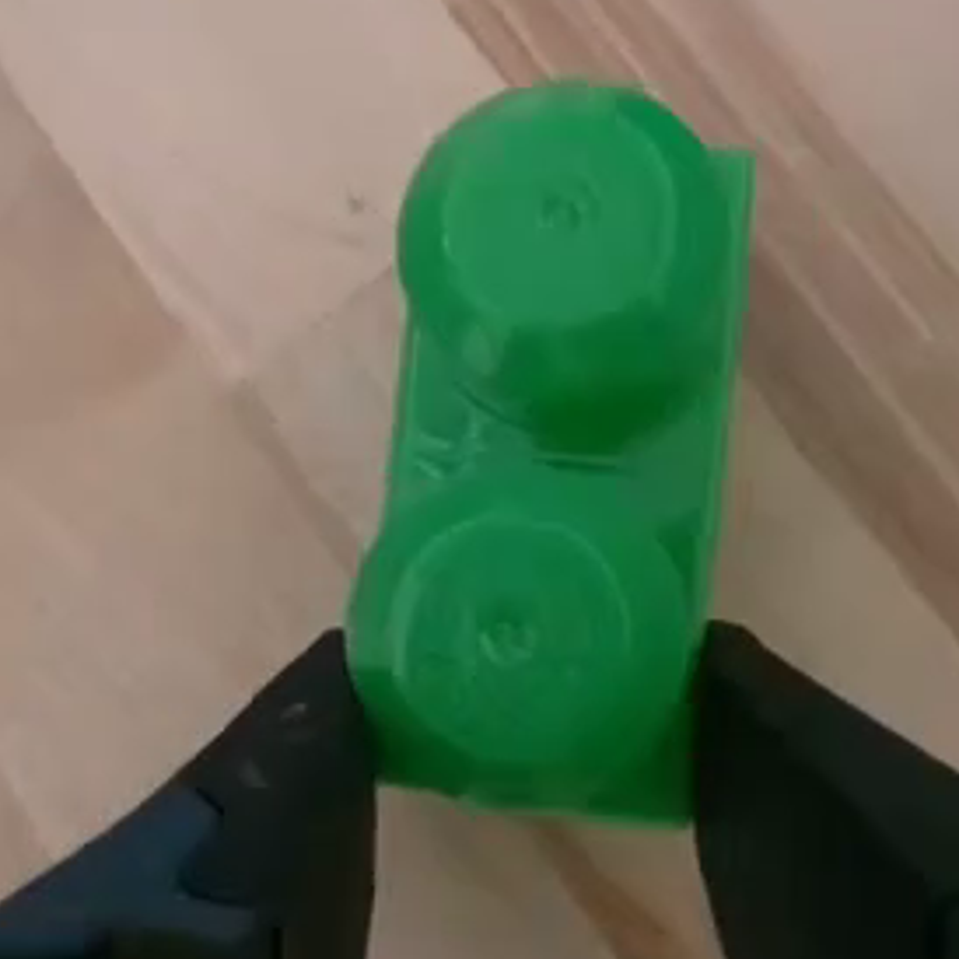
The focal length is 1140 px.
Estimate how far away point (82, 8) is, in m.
0.14
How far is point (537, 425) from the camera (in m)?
0.10
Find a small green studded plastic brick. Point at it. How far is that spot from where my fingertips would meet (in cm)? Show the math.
Where the fingertips would meet: pixel (535, 704), depth ≈ 11.0 cm
Small green studded plastic brick: pixel (572, 229), depth ≈ 8.8 cm
Ahead = object depth − fingertip depth = 8.8 − 11.0 = -2.2 cm
Right of the fingertips ≈ 0.1 cm
Down from the fingertips ≈ -4.0 cm
Distance = √(ahead² + right² + down²) = √((-2.2)² + 0.1² + (-4.0)²) = 4.6 cm
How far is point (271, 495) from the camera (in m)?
0.12
